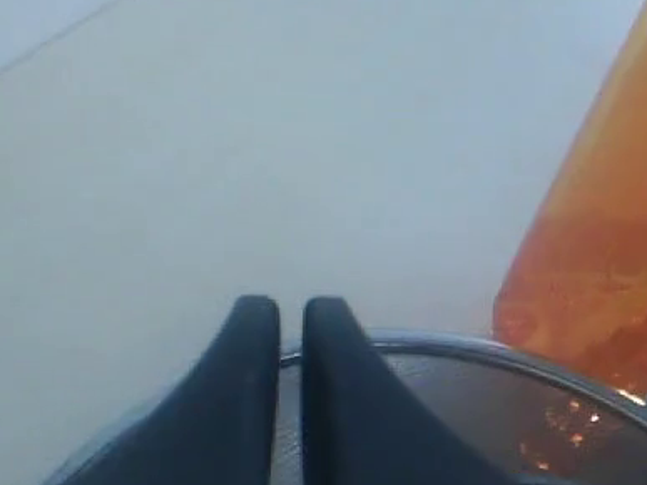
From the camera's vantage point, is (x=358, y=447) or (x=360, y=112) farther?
(x=360, y=112)

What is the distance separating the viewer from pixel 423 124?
37.9 centimetres

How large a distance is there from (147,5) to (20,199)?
0.133 metres

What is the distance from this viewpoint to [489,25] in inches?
16.79

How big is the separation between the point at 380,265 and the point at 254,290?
5.2cm

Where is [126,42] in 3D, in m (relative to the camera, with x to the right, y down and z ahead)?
(-0.096, -0.097, 0.392)

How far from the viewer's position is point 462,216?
13.74 inches

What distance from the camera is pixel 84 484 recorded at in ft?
0.228

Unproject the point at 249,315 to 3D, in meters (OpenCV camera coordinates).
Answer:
(-0.010, 0.009, 0.108)

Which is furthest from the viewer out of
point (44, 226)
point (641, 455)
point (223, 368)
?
point (44, 226)

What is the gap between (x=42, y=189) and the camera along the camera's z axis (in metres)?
0.335

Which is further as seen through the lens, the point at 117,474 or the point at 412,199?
the point at 412,199

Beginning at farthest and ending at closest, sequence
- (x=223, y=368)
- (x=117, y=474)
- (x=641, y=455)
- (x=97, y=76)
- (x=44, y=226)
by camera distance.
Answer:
1. (x=97, y=76)
2. (x=44, y=226)
3. (x=641, y=455)
4. (x=223, y=368)
5. (x=117, y=474)

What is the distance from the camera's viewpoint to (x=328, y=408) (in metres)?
0.083

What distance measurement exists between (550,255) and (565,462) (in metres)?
0.083

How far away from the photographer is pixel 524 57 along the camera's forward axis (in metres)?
0.414

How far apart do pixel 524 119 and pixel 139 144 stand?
0.178 metres

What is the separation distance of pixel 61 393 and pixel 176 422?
8.75 inches

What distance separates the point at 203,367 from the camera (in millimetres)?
93

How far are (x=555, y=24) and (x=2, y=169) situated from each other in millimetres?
286

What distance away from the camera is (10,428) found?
10.95 inches

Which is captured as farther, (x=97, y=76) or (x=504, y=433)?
(x=97, y=76)

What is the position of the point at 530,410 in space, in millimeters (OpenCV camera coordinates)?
(54, 43, 220)
